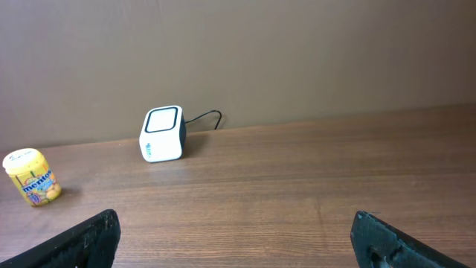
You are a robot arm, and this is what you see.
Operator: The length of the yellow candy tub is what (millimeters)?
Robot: 109 mm or so.
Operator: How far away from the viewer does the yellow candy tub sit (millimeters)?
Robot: Somewhere near 426 mm.
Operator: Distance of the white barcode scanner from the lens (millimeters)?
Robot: 516 mm.
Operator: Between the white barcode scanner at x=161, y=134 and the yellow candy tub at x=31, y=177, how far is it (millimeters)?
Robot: roughly 237 mm
